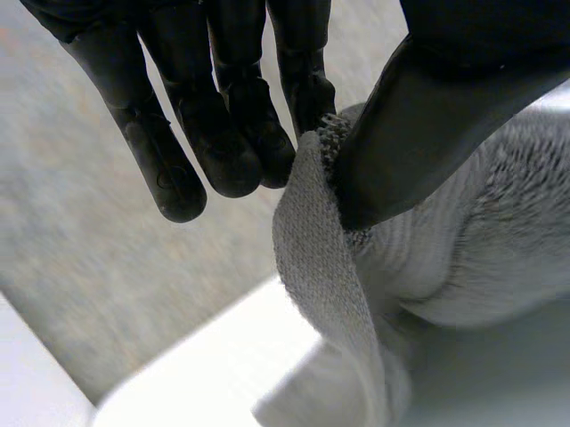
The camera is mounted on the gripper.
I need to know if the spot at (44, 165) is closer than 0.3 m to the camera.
No.
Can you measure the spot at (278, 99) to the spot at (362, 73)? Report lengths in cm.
Roughly 20.7 cm in a straight line.
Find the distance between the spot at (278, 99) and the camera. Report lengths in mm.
About 702 mm.
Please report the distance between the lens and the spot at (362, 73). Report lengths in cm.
76.3 cm from the camera.
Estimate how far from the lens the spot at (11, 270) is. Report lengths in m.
0.558 m or so.
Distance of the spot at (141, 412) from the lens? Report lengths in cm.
That's 49.8 cm.
